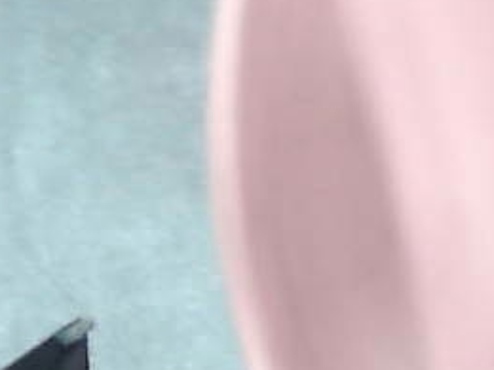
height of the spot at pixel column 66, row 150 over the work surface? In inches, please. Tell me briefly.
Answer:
It's 0.0 in up.
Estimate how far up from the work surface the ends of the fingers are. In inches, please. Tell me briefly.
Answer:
I'd estimate 6.6 in.
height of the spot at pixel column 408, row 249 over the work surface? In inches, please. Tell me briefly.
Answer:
Its height is 2.4 in.
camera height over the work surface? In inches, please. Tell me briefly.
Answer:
The camera is at 10.9 in.
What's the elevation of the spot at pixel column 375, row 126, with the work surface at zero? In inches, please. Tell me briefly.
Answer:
Its height is 2.3 in.
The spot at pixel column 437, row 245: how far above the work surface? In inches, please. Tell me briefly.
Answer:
Its height is 2.2 in.
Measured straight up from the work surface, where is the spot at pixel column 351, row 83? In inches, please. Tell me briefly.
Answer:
Its height is 2.5 in.
